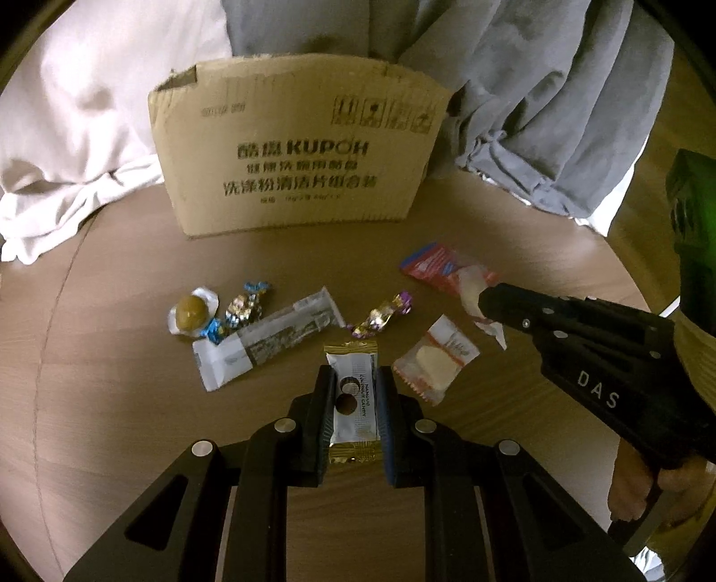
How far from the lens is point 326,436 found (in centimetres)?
8.5

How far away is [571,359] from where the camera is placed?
71 millimetres

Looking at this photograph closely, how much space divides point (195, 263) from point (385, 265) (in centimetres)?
17.1

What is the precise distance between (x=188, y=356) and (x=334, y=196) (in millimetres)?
179

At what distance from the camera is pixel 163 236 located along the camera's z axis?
0.746ft

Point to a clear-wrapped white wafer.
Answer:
(436,358)

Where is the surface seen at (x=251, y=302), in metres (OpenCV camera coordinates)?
(-0.073, -0.001, 0.185)

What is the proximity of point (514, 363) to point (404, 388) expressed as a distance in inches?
4.20

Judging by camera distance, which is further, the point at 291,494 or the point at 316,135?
the point at 316,135

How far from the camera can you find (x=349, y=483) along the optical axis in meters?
0.140

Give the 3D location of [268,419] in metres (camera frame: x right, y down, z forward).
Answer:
(-0.054, 0.072, 0.155)

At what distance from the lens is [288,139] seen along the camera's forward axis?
17.4 cm

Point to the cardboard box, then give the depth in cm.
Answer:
(295,147), 18.2 cm

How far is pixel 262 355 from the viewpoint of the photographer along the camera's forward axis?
16.9 centimetres

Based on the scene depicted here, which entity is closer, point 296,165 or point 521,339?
point 296,165

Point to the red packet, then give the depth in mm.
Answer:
(429, 264), 229 mm

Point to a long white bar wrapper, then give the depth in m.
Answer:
(264, 344), 0.170 m

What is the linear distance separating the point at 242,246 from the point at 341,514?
0.225 metres

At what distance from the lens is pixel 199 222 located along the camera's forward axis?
216 mm

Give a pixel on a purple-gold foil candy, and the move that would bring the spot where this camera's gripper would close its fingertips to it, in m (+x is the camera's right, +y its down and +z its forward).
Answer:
(380, 315), offset (0.018, -0.026, 0.062)

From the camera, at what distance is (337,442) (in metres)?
0.111

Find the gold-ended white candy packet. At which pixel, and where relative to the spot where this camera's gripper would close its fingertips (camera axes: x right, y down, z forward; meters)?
(353, 403), offset (0.000, 0.010, -0.012)

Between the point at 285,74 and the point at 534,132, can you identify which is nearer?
the point at 285,74
